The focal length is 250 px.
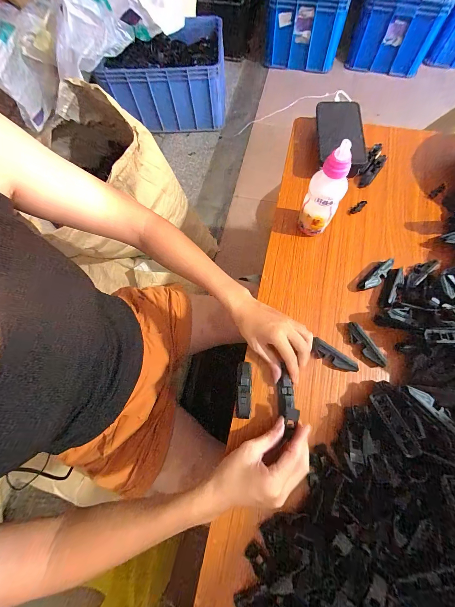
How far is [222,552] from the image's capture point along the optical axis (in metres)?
0.31

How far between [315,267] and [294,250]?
47 millimetres

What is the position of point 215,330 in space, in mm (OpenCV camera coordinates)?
(-25, 58, 572)

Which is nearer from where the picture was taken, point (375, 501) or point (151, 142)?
point (375, 501)

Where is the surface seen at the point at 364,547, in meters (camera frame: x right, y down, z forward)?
(0.145, 0.254, 0.272)

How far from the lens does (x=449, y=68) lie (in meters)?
1.47

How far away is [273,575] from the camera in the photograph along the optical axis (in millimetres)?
294

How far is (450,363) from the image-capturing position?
0.32m

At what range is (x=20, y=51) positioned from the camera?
4.263 feet

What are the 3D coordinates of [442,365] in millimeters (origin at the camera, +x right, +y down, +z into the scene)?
(278, 77, 323)

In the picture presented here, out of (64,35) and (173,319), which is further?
(64,35)

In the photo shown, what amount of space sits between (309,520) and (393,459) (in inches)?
4.77

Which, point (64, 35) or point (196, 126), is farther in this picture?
point (196, 126)

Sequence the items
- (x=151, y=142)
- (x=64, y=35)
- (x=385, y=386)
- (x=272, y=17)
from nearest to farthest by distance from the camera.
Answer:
(x=385, y=386) → (x=151, y=142) → (x=64, y=35) → (x=272, y=17)

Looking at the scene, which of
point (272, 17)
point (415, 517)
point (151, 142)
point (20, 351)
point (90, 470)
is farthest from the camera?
point (272, 17)

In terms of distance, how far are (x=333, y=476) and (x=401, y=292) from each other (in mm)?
278

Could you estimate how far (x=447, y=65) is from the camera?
4.759ft

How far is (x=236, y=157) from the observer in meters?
1.46

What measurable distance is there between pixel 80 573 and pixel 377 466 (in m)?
0.33

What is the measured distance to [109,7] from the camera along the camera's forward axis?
1.06m

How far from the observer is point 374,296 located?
0.40m

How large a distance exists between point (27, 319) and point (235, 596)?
0.48 m

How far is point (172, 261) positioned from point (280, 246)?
18.8 centimetres
